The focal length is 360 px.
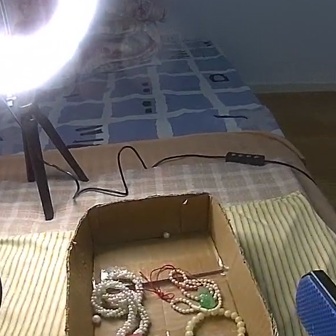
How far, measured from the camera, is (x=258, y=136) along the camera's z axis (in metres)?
0.719

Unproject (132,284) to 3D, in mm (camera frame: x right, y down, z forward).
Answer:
(-40, 136, 398)

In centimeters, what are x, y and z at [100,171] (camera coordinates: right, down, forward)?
(-12.1, 0.6, 64.0)

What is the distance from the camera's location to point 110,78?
3.820 feet

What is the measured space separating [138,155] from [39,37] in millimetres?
304

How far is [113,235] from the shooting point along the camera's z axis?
1.495 feet

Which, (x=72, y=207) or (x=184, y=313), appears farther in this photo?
(x=72, y=207)

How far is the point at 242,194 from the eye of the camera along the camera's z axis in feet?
1.802

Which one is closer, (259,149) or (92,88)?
(259,149)

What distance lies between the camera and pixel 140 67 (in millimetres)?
1251

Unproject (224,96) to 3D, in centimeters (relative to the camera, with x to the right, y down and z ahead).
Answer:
(15.8, -19.8, 97.3)

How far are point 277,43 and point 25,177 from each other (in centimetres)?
153.5

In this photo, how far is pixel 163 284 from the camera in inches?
15.75

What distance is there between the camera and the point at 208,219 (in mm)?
464

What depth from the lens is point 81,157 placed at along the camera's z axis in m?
0.686

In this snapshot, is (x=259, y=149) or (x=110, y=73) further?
(x=110, y=73)

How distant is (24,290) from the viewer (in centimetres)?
40.4

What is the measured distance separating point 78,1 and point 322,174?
3.462ft

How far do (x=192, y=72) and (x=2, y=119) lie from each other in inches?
25.54

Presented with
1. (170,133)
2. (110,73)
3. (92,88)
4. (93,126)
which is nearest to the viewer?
(170,133)

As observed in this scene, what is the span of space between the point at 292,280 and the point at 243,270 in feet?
0.282

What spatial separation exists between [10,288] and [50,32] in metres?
0.344

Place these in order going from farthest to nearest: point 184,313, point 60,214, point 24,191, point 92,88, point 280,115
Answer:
point 280,115
point 92,88
point 24,191
point 60,214
point 184,313
